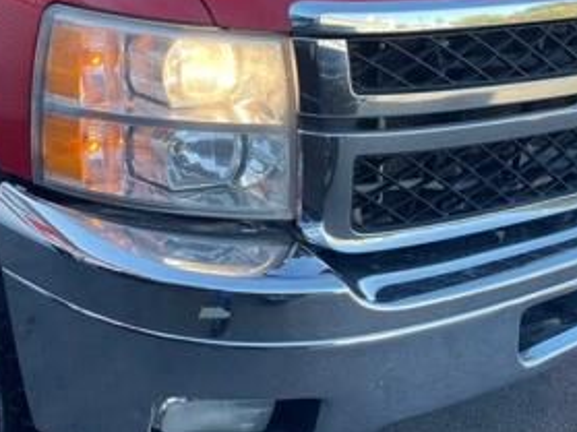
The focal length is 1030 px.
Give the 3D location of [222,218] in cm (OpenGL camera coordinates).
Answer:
(-11, 0, -167)

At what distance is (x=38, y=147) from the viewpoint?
1.69m

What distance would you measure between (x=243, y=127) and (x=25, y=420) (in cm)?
68

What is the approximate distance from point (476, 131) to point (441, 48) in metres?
0.16

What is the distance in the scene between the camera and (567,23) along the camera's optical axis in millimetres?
1877

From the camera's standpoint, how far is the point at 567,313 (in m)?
2.18

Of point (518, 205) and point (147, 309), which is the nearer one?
point (147, 309)

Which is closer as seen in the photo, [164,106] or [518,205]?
[164,106]

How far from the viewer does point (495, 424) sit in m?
2.98

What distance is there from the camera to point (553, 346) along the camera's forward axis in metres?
2.07

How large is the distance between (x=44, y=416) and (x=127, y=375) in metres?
0.20

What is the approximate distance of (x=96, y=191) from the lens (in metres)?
1.66

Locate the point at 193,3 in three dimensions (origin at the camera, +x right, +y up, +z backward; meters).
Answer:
(-0.15, 0.33, -1.57)

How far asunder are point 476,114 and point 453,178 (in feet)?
0.40

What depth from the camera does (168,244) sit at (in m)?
1.62

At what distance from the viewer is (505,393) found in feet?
10.3

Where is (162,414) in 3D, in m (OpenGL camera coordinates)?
(-0.21, -0.33, -1.73)

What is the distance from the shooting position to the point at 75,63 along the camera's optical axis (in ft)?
5.34

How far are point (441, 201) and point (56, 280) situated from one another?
684 mm

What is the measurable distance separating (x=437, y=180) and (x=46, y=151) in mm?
672
